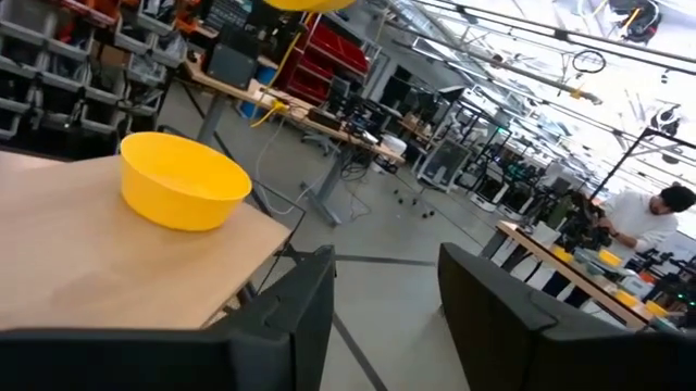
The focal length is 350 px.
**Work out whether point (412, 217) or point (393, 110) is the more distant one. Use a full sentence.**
Depth comparison of point (412, 217) and point (393, 110): the farther is point (393, 110).

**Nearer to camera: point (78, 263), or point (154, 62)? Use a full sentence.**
Comparing how far point (78, 263) and point (154, 62) are from the camera, the nearer is point (78, 263).

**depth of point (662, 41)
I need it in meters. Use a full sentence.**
The estimated depth of point (662, 41) from the camera is 3.27 meters.

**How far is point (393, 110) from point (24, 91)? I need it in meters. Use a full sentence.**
The distance separating point (393, 110) and point (24, 91) is roughly 4.33 meters.

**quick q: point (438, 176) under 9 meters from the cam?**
Yes.

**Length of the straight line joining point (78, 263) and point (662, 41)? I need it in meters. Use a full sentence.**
Point (78, 263) and point (662, 41) are 4.59 meters apart.

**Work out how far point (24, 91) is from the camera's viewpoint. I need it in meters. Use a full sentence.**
The estimated depth of point (24, 91) from the camera is 1.65 meters.

